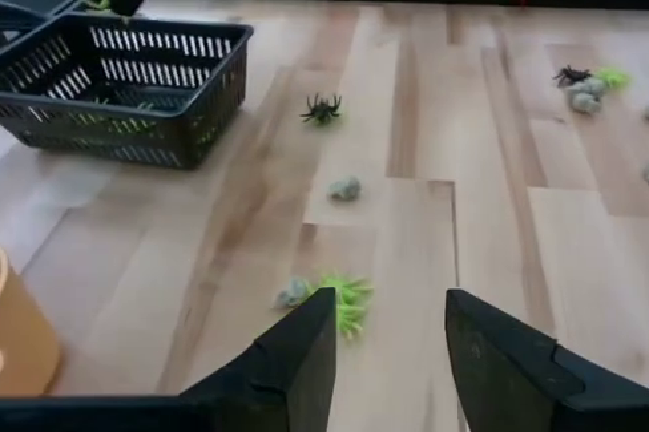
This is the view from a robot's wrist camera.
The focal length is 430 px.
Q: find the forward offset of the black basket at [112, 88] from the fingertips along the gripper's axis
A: 26.3 cm
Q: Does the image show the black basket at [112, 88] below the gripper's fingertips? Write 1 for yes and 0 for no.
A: 0
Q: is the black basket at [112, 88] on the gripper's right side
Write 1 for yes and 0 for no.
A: 0
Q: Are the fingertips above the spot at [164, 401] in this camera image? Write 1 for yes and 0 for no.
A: 1
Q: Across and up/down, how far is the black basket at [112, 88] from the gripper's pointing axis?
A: left: 20.4 cm, up: 4.7 cm
